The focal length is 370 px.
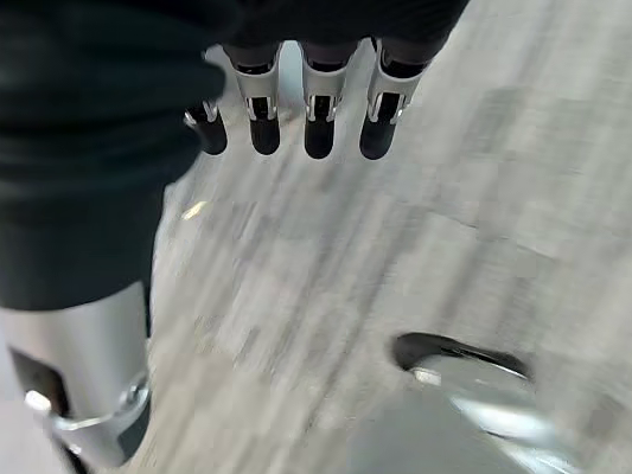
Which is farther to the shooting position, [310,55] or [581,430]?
[581,430]

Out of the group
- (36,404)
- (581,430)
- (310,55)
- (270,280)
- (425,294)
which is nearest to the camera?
(36,404)

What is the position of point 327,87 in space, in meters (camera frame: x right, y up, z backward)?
(0.005, 0.065, -0.164)

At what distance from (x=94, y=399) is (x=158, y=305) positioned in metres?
0.98

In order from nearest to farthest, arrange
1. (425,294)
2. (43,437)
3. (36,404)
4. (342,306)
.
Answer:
(36,404)
(425,294)
(342,306)
(43,437)

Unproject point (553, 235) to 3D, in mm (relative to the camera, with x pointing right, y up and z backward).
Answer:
(328, 2, -548)

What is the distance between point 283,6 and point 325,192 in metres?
0.69

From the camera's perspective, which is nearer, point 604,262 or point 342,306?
point 604,262

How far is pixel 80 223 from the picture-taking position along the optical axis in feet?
0.18

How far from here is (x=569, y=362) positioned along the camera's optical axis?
0.51 meters

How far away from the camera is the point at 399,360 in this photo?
0.62m

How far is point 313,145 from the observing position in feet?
0.68

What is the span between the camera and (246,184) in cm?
87.5

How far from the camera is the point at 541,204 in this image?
562mm

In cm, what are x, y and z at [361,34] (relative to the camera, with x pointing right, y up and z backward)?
(0.9, 4.3, -8.1)

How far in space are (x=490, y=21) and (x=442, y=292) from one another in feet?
1.48

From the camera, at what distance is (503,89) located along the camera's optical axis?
0.61 metres

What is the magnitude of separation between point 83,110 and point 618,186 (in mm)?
638

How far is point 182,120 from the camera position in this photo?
0.220 feet

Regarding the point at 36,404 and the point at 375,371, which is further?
the point at 375,371

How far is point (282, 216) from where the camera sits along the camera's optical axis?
2.624ft

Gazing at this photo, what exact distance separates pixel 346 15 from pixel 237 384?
811 millimetres

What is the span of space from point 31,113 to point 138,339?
0.05 m
